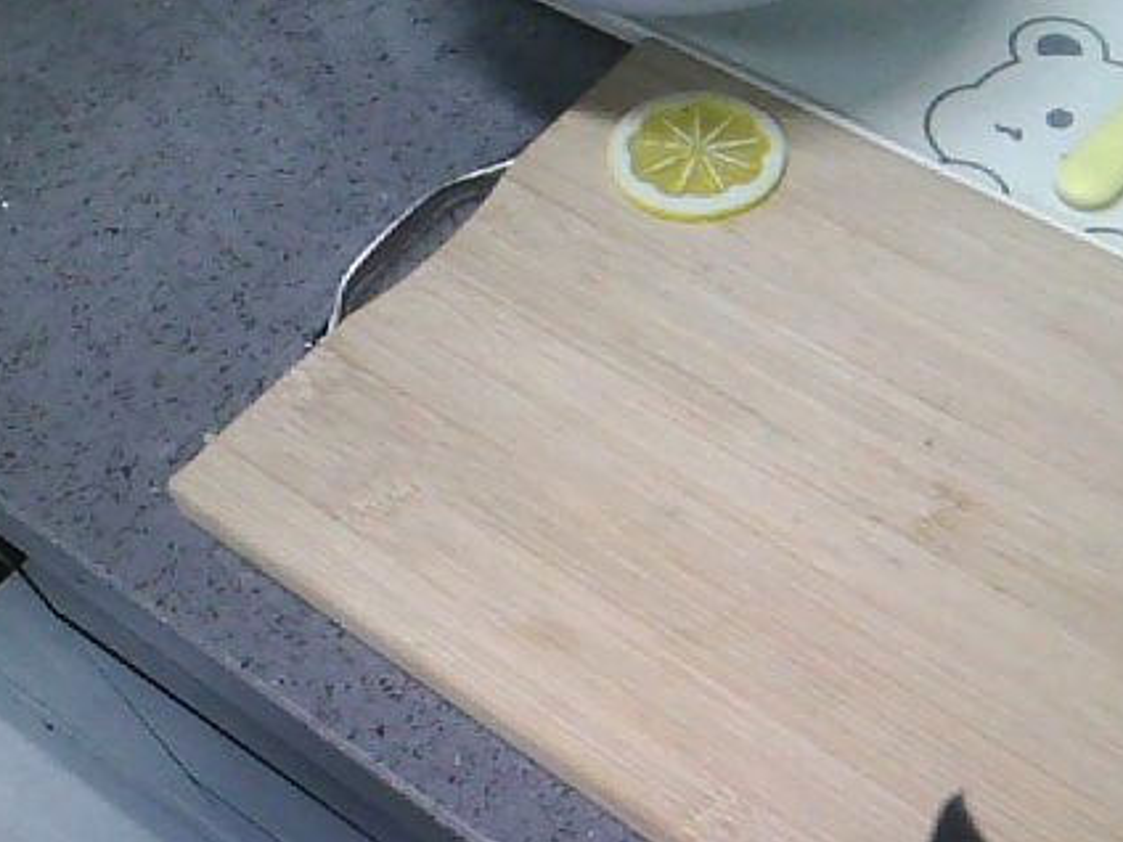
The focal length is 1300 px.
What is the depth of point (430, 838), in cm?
36.8
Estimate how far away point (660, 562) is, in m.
0.36
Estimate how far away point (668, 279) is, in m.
0.41
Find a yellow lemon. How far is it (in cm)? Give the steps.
Pixel: (695, 157)
Opposite edges: (607, 157), (785, 157)
Size in the image = 785 - 607 = 178 px
Physical size ≈ 5.9 cm
Distance from the camera = focal length × physical size / size in the image = 1300 × 5.9 / 178 = 43.1 cm
